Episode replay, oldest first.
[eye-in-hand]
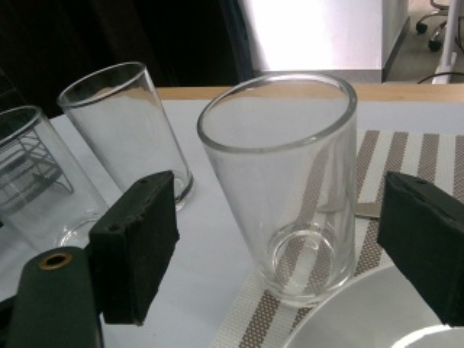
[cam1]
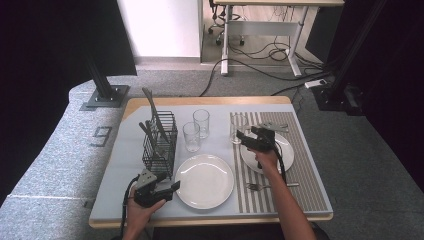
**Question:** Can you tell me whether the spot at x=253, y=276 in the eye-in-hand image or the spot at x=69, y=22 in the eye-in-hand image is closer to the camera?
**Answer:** The spot at x=253, y=276 in the eye-in-hand image.

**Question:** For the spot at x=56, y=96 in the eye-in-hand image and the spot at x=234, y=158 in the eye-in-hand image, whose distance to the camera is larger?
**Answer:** The spot at x=56, y=96 in the eye-in-hand image.

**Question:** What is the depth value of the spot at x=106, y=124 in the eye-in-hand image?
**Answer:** Approximately 20.5 cm.

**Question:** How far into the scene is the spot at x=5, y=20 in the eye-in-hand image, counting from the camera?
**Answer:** Approximately 102.0 cm.

